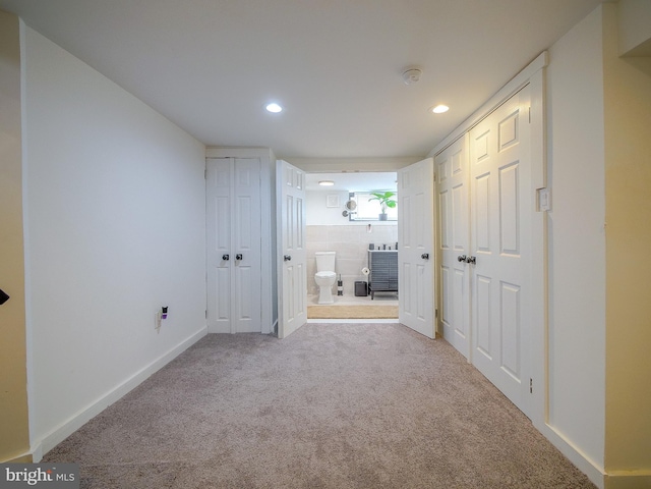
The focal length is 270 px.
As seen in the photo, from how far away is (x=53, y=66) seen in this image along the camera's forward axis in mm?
1441

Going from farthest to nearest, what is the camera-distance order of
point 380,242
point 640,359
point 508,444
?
1. point 380,242
2. point 508,444
3. point 640,359

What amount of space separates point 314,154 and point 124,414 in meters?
2.96

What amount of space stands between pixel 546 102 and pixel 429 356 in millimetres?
2092

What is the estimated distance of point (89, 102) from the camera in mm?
1644

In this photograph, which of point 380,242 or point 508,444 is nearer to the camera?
point 508,444

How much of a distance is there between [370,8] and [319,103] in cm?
88

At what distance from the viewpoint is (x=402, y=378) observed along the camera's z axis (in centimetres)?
210

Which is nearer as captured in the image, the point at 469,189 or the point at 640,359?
the point at 640,359

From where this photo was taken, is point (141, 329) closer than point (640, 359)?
No

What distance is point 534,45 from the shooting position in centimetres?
144

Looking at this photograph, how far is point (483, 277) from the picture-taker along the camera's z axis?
6.97 feet

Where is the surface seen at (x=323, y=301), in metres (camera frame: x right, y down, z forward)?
(-0.03, 1.00, 4.75)

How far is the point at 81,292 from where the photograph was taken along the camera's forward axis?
5.21ft

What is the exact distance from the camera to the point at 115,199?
71.9 inches

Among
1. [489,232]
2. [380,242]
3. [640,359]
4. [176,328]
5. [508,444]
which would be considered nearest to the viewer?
[640,359]

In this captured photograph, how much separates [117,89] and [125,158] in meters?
0.46

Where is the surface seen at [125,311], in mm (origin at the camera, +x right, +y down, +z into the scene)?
(-1416, 472, 1906)

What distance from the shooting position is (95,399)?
1663 millimetres

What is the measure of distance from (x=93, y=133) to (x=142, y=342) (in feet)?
4.92

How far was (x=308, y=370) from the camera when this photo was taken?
7.36 ft

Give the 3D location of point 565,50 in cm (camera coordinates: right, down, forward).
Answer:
(121, -98, 136)

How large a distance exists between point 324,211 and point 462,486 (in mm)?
4948
